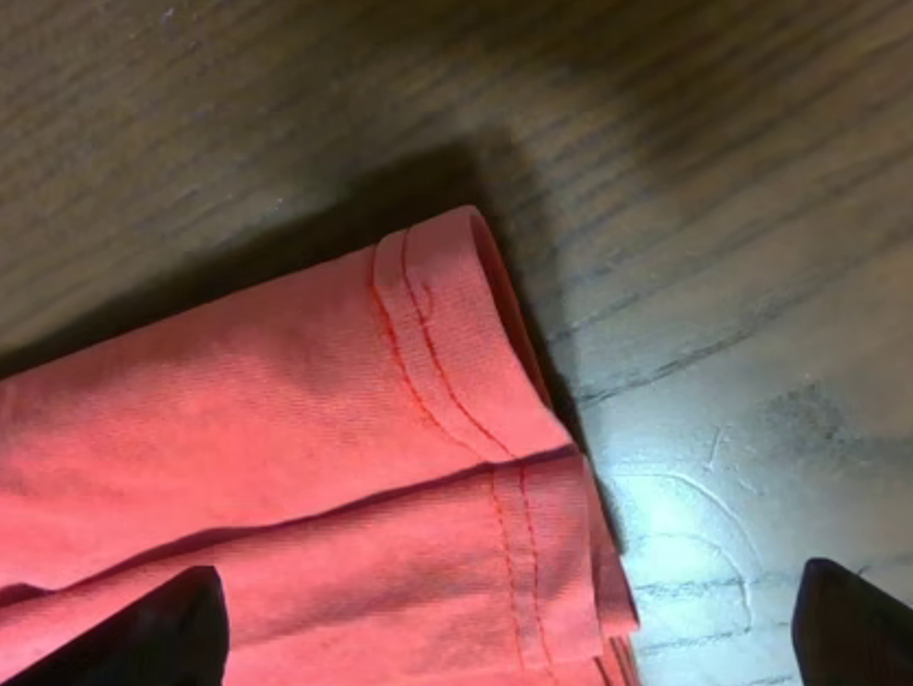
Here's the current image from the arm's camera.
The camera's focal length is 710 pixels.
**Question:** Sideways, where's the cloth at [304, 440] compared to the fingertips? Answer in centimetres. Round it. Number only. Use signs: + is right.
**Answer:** -4

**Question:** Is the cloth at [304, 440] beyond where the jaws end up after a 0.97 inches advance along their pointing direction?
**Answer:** yes

